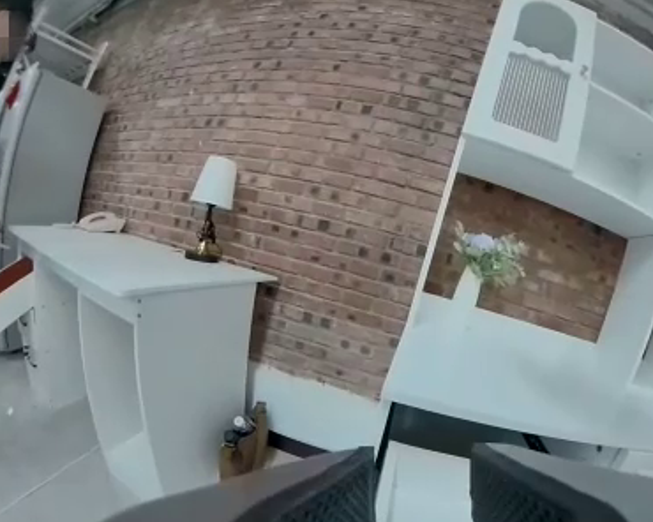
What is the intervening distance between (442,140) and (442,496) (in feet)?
3.514

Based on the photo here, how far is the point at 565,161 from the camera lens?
19.18 inches

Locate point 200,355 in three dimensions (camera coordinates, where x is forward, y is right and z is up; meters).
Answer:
(0.792, -0.391, -0.263)

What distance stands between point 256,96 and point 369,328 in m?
1.119

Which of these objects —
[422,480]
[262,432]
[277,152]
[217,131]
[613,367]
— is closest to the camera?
[422,480]

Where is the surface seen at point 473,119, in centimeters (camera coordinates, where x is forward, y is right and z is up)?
(57.9, 33.4, 37.5)

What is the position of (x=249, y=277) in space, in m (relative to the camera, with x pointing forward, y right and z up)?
(0.989, -0.271, -0.054)

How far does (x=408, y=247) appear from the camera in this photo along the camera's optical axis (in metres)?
0.938

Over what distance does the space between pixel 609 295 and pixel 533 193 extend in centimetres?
54.1

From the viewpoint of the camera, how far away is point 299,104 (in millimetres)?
1115

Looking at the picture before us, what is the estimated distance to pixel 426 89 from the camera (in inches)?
36.99

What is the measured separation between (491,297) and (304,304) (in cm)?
71.6

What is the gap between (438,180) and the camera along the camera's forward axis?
35.77 inches

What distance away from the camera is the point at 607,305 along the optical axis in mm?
641

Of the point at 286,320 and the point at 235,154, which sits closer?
the point at 286,320

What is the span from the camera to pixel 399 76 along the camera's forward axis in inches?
38.50

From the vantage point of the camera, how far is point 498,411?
25.3cm

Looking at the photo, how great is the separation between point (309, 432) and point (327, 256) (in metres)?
0.761

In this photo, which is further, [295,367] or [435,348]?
[295,367]

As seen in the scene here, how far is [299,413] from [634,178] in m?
1.678

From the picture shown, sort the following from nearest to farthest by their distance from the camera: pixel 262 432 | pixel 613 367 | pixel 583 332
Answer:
pixel 613 367, pixel 583 332, pixel 262 432

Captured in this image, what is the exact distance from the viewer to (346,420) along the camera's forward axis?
0.992 metres

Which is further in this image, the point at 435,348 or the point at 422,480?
the point at 435,348
